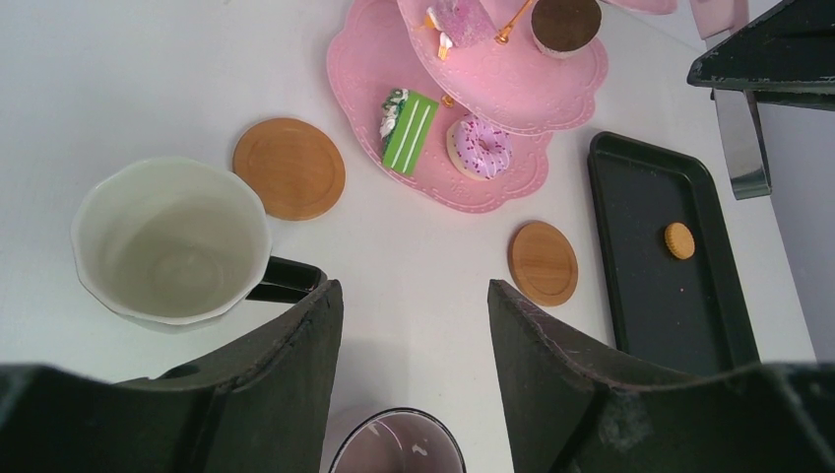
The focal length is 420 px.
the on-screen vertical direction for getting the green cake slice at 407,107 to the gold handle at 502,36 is up
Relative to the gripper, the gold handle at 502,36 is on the right.
